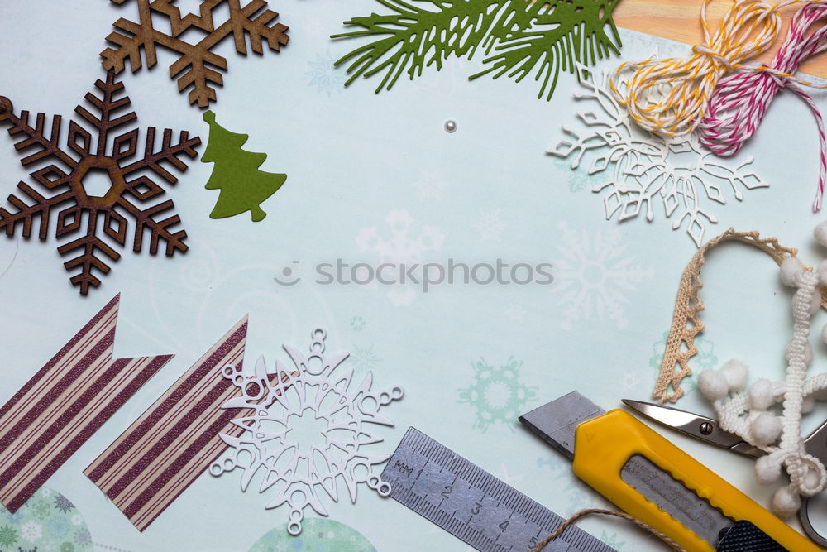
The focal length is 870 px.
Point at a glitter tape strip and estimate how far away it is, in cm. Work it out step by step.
Location: (174, 436)
Opposite edges: (118, 507), (246, 317)
Span in the image = √((246 - 118)² + (507 - 317)²) = 229 px
Real span ≈ 6.7 cm
Depth = focal length × real span / span in the image = 870 × 6.7 / 229 = 25.5 cm
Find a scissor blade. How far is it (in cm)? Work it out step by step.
Location: (687, 424)
Opposite edges: (623, 399), (750, 455)
Span in the image = √((750 - 623)² + (455 - 399)²) = 139 px
Real span ≈ 4.0 cm
Depth = focal length × real span / span in the image = 870 × 4.0 / 139 = 25.0 cm
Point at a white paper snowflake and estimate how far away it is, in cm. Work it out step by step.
Location: (649, 165)
Opposite edges: (563, 125), (740, 199)
Span in the image = √((740 - 563)² + (199 - 125)²) = 192 px
Real span ≈ 5.8 cm
Depth = focal length × real span / span in the image = 870 × 5.8 / 192 = 26.3 cm
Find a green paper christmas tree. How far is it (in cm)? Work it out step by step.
Location: (236, 174)
Opposite edges: (207, 111), (258, 221)
Span in the image = √((258 - 207)² + (221 - 111)²) = 121 px
Real span ≈ 3.6 cm
Depth = focal length × real span / span in the image = 870 × 3.6 / 121 = 25.9 cm
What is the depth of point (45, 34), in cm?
26.5
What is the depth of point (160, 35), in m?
0.26
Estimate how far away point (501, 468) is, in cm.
25.5
